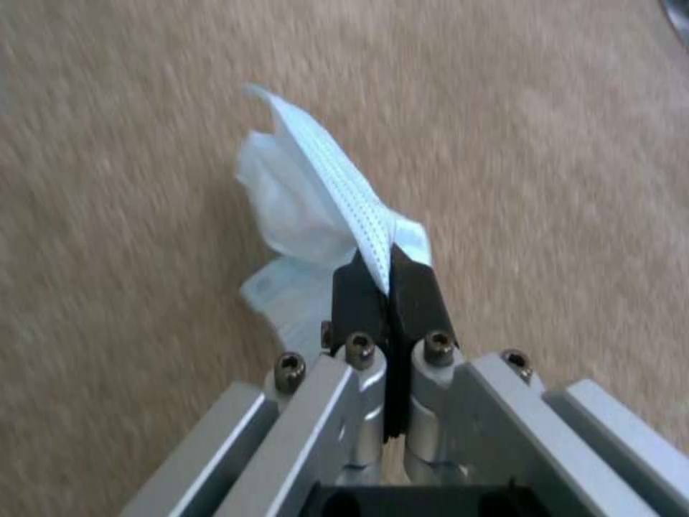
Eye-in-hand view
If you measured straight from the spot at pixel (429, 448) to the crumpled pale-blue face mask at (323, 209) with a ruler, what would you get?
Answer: It's about 8.0 centimeters.
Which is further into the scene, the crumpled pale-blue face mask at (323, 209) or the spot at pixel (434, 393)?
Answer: The crumpled pale-blue face mask at (323, 209) is the farther one.
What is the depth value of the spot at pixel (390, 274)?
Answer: 12.2 centimeters from the camera.
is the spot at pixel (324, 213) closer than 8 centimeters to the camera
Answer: no
